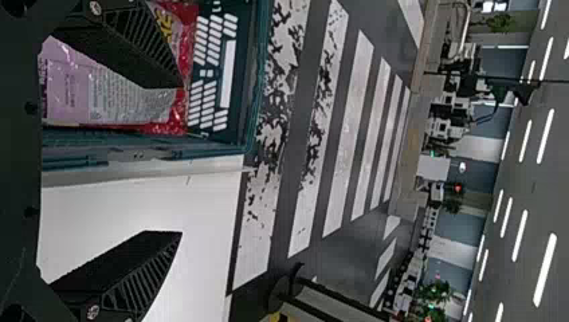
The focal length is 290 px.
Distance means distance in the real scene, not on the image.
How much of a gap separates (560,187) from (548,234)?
0.851m

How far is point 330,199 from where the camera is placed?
3.218 metres

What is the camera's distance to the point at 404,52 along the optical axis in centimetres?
472.1

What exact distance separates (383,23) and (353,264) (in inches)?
139.09

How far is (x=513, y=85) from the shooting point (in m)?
4.996

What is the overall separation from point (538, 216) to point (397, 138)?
3.303 metres

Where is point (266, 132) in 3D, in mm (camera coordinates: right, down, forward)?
(-123, -185, 1960)

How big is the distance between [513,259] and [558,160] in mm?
2827

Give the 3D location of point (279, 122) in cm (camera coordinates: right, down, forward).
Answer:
(-3.5, -26.2, 207.1)

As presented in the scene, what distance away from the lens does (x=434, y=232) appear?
1305.0 cm

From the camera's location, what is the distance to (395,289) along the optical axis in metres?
8.407

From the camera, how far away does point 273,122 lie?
1.997 metres

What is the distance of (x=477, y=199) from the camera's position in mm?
12395

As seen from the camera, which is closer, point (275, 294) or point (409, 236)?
point (275, 294)

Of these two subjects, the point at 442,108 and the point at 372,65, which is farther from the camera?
the point at 442,108

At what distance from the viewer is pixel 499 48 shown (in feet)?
39.510

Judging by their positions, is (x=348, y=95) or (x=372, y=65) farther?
(x=372, y=65)
